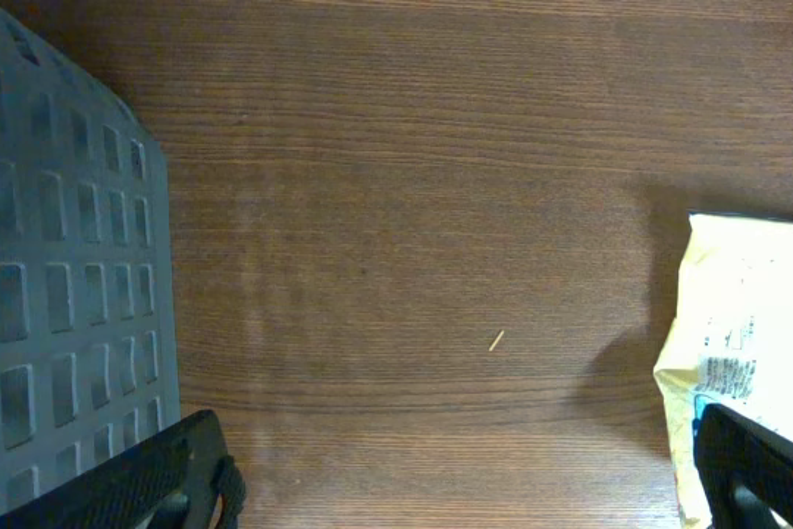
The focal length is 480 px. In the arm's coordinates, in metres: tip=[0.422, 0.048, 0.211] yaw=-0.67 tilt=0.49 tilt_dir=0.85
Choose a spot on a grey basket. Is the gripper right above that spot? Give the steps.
Grey basket: at (85, 384)
Going straight down, the gripper lands at: (454, 327)
Gap right in the image ≈ -0.158 m
Gap up in the image ≈ -0.015 m
Image right, in the arm's axes = (cos(yaw), sin(yaw)) = (cos(-0.67), sin(-0.67)) = (0.784, -0.621)
Image up, in the arm's axes = (-sin(yaw), cos(yaw)) = (0.621, 0.784)
Move = gap right × image right + gap up × image up = -0.158 × (0.784, -0.621) + (-0.015) × (0.621, 0.784) = (-0.133, 0.086) m
Target = tip + move = (0.422, 0.048) + (-0.133, 0.086) = (0.289, 0.134) m
Length of the move = √((-0.133)² + 0.086²) = 0.158 m
Lined up (within 0.02 m)? 0.158 ≥ 0.02, so no
